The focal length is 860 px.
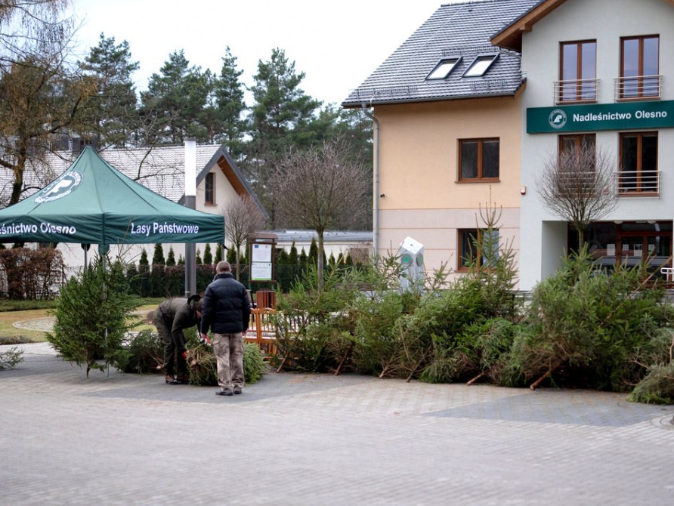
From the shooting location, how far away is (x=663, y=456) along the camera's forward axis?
24.4 ft

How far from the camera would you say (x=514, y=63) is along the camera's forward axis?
30.4 meters

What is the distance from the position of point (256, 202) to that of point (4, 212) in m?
32.3

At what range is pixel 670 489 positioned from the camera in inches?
246

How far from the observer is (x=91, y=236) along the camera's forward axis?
42.0 feet

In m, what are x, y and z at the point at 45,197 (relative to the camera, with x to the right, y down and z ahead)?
(-4.67, -0.89, 13.81)

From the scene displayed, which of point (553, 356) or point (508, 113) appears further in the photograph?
point (508, 113)

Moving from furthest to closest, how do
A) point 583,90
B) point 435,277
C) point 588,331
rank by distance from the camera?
1. point 583,90
2. point 435,277
3. point 588,331

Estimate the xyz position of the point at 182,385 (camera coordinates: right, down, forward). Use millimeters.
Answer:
(-2196, 1885, 12251)

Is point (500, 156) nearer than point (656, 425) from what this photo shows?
No

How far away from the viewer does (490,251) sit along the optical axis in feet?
43.0

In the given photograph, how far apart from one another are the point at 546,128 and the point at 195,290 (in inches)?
714

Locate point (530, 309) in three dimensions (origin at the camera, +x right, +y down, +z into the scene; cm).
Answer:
(272, 79, 1215)

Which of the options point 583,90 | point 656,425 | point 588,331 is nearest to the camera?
point 656,425

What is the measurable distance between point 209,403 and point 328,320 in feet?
10.6

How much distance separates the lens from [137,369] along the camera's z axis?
13.5 metres

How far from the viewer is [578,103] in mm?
28592

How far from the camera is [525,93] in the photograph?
29380 millimetres

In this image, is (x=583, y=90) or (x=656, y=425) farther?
(x=583, y=90)

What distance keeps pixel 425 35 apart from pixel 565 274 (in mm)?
23463

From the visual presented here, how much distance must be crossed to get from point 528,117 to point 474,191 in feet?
10.1

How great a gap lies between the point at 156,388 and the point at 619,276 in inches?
257

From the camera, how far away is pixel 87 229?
1285cm
